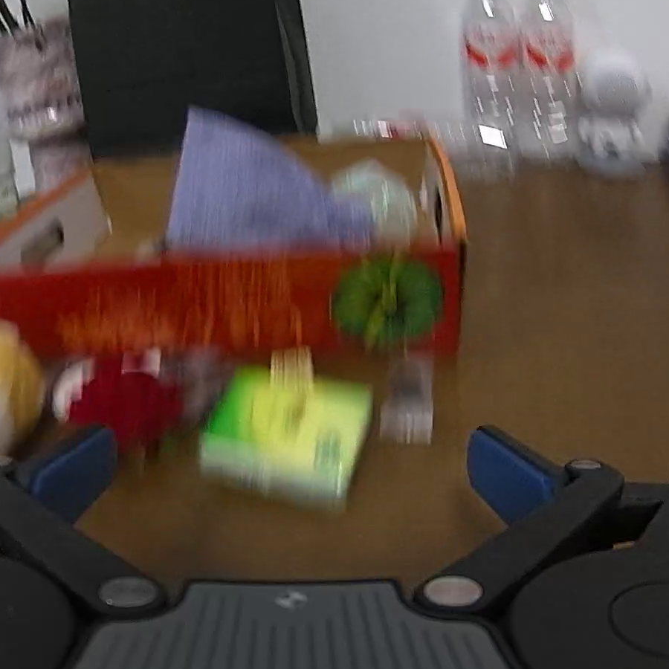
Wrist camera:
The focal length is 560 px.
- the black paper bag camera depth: 52.0 cm.
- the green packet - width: 6.8 cm.
